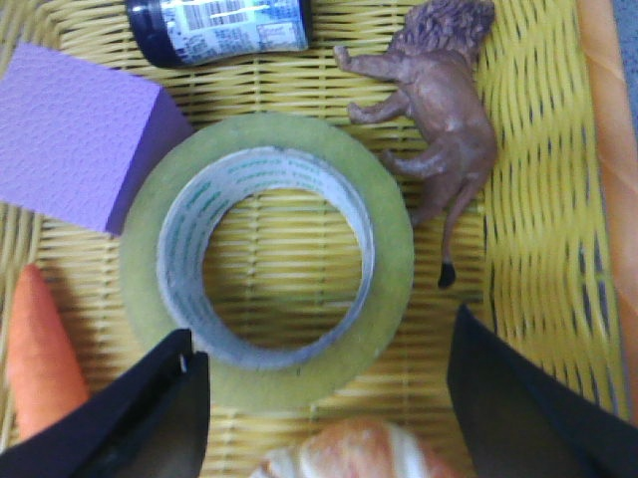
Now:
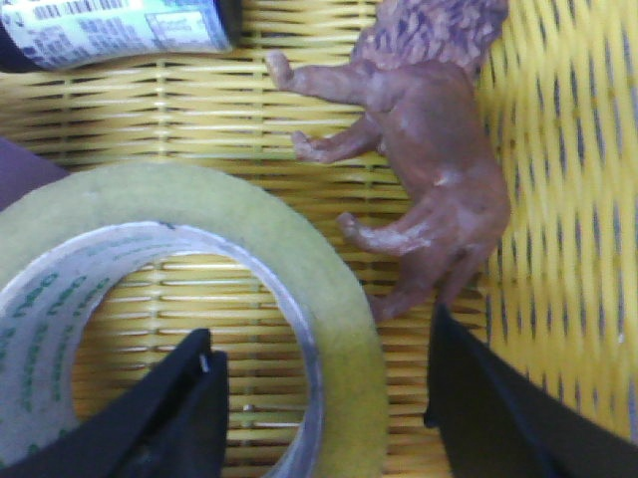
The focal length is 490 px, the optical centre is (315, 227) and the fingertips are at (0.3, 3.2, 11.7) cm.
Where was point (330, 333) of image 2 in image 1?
[379, 209]
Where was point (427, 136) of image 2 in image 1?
[439, 98]
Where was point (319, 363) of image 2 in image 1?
[371, 228]
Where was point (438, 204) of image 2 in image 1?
[447, 142]
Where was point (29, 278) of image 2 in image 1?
[198, 181]
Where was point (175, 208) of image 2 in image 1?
[283, 138]
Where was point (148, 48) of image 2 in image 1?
[254, 48]
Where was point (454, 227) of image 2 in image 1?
[458, 158]
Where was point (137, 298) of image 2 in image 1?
[242, 219]
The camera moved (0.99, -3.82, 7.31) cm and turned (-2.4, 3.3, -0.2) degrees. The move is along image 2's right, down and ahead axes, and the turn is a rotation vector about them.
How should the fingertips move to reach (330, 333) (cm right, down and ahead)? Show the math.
In image 1: (379, 209)
Lens distortion: small
With the camera's turn undone = (379, 209) rotated by (2.4, -3.3, 0.2) degrees = (351, 189)
Parallax in y = 189 - 333 = -144 px
Pixels from centre = 189 - 227 = -38 px
Depth = (focal length * move down - pixels from centre * move ahead) / parallax = (490 * (-3.82) - (-38) * 7.31) / (-144) = (-1871.8 - (-277.78)) / (-144) = -1594.02 / (-144) = 11.1 cm
Right of the camera = (x - centre x) * depth / focal length = (330 - 315) * 11.1 / 490 = 0.3 cm
Down from the camera = (y - centre y) * depth / focal length = (333 - 227) * 11.1 / 490 = 2.4 cm
Offset = (right, down, depth) - fingertips = (0.3, 2.4, 11.1) - (0.3, 3.2, 11.7) = (0.0, -0.8, -0.6) cm
Between the fingers? yes
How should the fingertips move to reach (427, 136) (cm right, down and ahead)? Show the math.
In image 1: (439, 98)
Lens distortion: small
With the camera's turn undone = (439, 98) rotated by (2.4, -3.3, 0.2) degrees = (411, 78)
Parallax in y = 78 - 136 = -58 px
Pixels from centre = 78 - 227 = -149 px
Depth = (focal length * move down - pixels from centre * move ahead) / parallax = (490 * (-3.82) - (-149) * 7.31) / (-58) = (-1871.8 - (-1089.19)) / (-58) = -782.61 / (-58) = 13.5 cm
Right of the camera = (x - centre x) * depth / focal length = (427 - 315) * 13.5 / 490 = 3.1 cm
Down from the camera = (y - centre y) * depth / focal length = (136 - 227) * 13.5 / 490 = -2.5 cm
Offset = (right, down, depth) - fingertips = (3.1, -2.5, 13.5) - (0.3, 3.2, 11.7) = (2.8, -5.7, 1.8) cm
Between the fingers? no
